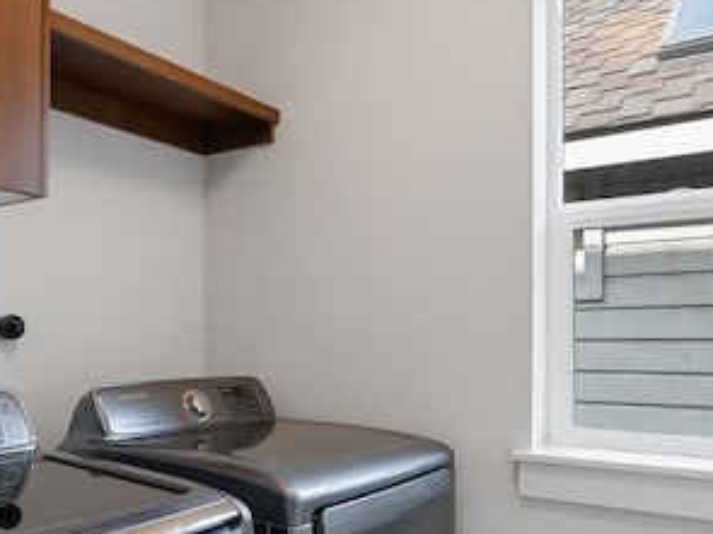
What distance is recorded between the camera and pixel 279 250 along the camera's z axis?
2.30m

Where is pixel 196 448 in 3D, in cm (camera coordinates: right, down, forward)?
(-36, 41, 161)

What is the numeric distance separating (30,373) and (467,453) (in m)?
1.18

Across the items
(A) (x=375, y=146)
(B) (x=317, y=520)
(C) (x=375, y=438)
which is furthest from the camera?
(A) (x=375, y=146)

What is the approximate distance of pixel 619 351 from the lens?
193 cm

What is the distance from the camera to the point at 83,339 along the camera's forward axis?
2.02 meters

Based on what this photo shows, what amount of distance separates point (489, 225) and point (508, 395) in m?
0.44

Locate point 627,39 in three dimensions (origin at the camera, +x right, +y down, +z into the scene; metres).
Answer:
(0.67, -0.56, 2.04)

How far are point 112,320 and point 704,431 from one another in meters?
1.57

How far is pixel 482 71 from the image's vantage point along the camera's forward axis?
2031 millimetres

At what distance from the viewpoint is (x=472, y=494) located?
1.92 m

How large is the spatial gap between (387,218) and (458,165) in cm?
24

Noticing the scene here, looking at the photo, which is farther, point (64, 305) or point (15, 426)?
point (64, 305)

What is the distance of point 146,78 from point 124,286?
0.60 m

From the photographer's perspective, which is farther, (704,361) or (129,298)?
(129,298)

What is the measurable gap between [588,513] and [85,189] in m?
1.57

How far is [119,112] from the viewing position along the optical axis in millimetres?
2131

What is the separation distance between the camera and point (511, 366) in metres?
1.91

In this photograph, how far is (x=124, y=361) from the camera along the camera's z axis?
213cm

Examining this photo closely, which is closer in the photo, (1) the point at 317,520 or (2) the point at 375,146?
(1) the point at 317,520

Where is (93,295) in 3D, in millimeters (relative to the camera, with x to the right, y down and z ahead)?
(-758, 84, 2060)

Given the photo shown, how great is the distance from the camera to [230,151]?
2.41 m

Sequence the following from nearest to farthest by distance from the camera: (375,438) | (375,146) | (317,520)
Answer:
1. (317,520)
2. (375,438)
3. (375,146)
